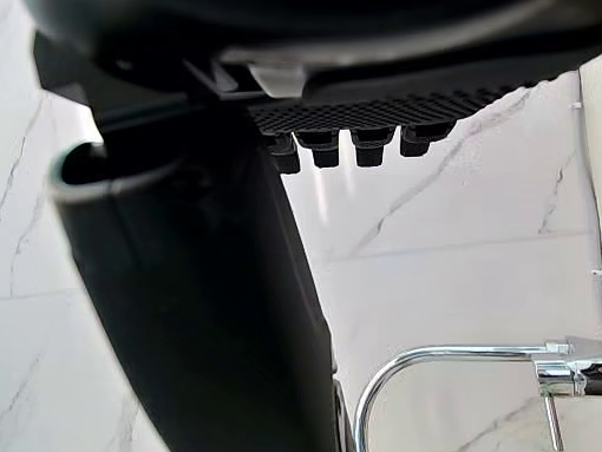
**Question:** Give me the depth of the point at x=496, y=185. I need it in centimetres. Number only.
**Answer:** 46.0

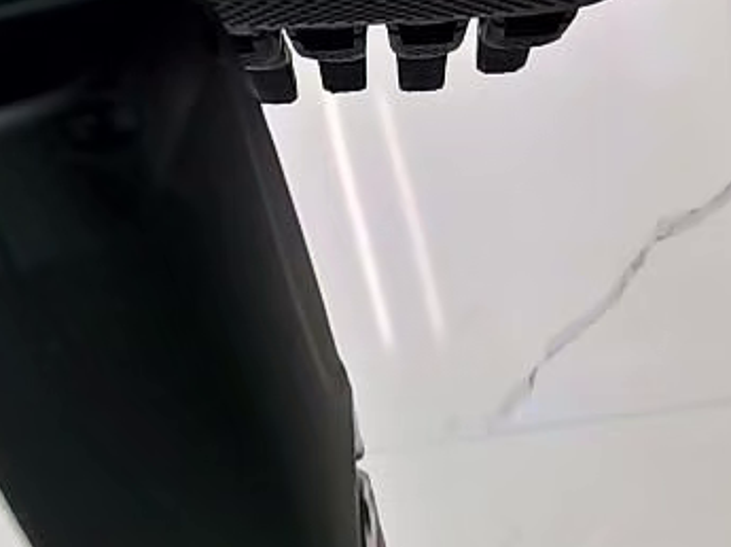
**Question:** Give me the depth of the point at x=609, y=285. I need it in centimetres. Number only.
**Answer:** 61.8

